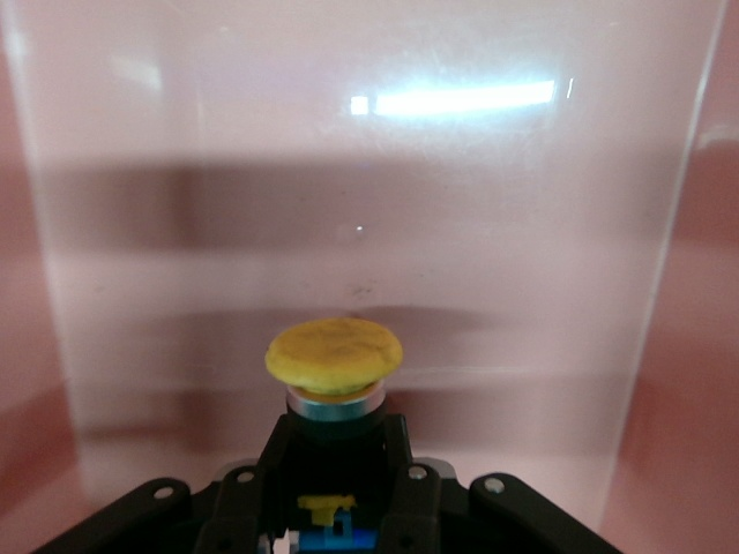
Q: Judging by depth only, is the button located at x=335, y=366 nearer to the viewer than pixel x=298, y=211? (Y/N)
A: Y
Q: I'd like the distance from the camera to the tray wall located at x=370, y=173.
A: 149 mm
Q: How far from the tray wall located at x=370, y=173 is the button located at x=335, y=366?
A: 64 mm
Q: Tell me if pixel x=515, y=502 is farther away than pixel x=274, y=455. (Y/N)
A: N
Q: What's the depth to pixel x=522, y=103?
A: 142 mm
